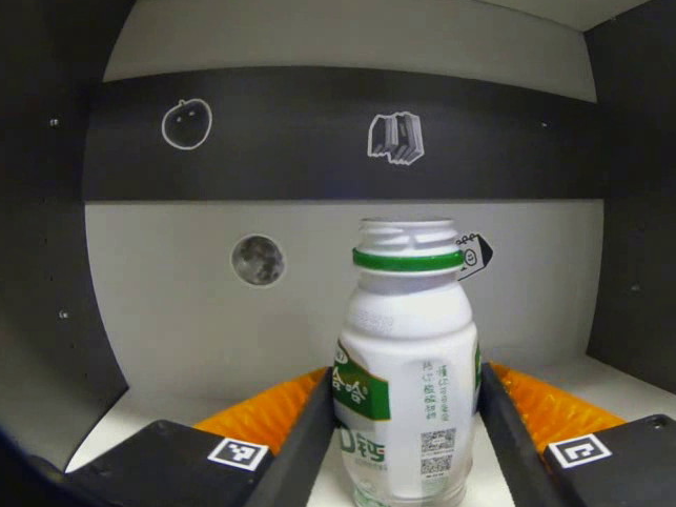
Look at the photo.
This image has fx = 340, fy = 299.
1. Quick one: the white bottle located at (x=410, y=372) or pixel (x=284, y=105), which is farther out from the camera?
1) the white bottle located at (x=410, y=372)
2) pixel (x=284, y=105)
2) pixel (x=284, y=105)
2. how far away is pixel (x=581, y=4) from the camera in this shot
1) 6.9 inches
2) 1.9 inches
3) 1.0 inches
4) 3.7 inches
1) 6.9 inches
3. Depth reading at pixel (x=612, y=322)?
1) 10.3 inches
2) 18.9 inches
3) 5.6 inches
1) 10.3 inches
